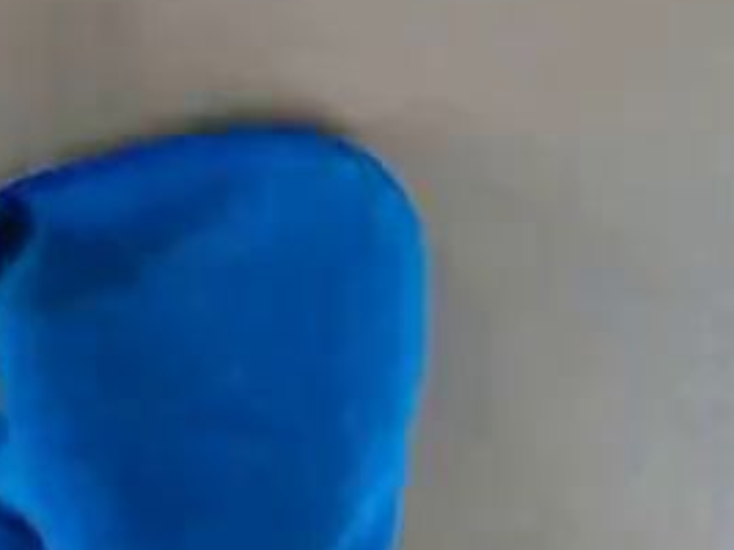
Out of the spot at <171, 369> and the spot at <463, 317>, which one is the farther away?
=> spot at <463, 317>
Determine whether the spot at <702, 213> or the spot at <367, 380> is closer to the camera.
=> spot at <367, 380>
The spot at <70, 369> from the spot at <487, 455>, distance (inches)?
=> 4.8
